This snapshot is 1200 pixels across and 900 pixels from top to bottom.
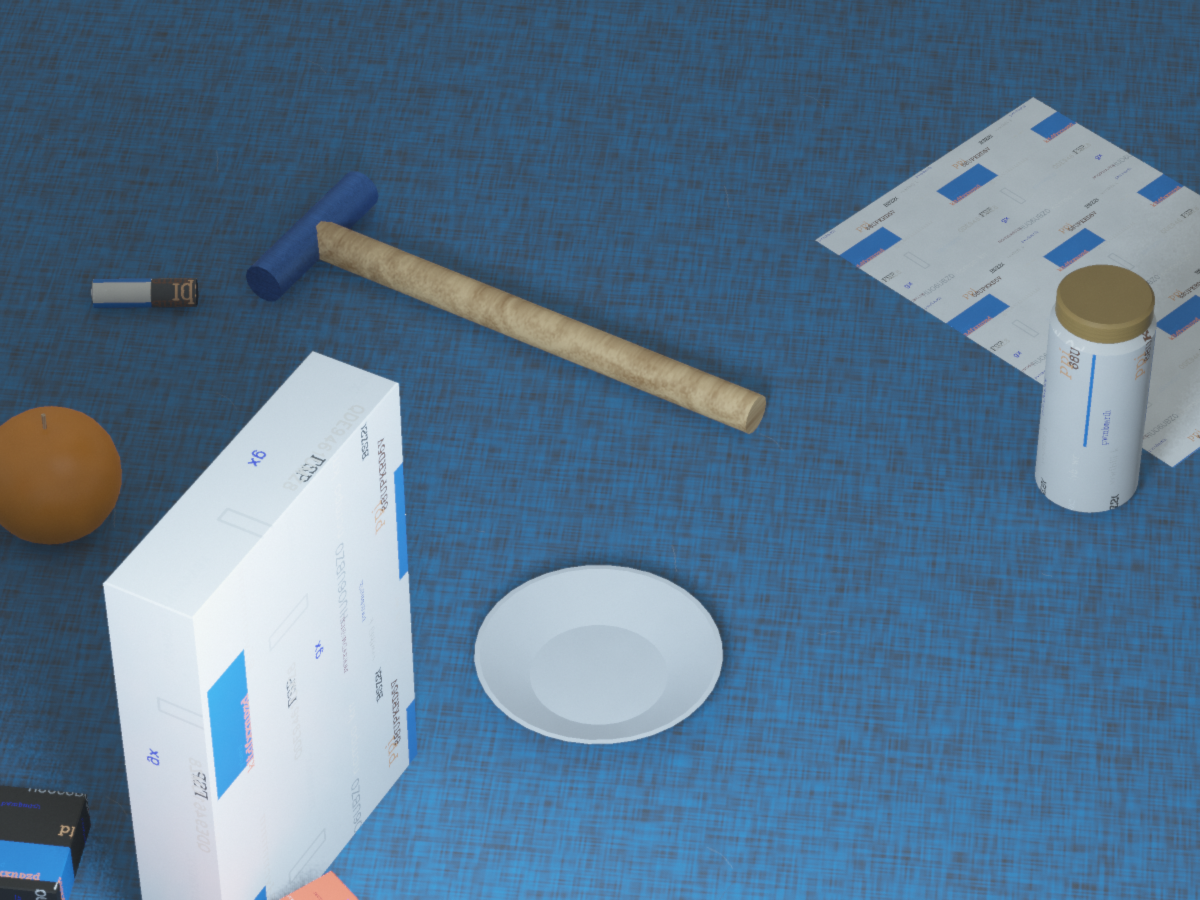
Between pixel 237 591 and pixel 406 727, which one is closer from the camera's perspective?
pixel 237 591

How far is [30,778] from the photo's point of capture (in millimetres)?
2274

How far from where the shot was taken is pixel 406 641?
2.217m

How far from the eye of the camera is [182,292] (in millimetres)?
2553

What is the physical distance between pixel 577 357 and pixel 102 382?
0.962ft

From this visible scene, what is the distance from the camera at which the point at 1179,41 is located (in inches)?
108.71

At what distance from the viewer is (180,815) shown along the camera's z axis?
6.831 ft

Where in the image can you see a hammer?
[486, 306]

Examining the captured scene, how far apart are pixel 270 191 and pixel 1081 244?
1.721ft

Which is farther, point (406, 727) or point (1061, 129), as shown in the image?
point (1061, 129)

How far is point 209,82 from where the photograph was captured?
273.2 centimetres

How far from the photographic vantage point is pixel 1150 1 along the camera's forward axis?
2.794 m

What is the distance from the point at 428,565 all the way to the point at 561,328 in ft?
0.654

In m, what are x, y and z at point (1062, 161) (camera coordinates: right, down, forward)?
(0.302, -0.189, 2.668)

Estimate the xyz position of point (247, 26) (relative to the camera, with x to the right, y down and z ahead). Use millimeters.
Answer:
(-240, -288, 2777)

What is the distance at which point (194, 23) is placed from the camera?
278.0 centimetres

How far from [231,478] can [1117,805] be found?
54.8 cm

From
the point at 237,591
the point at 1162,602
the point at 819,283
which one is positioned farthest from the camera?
the point at 819,283
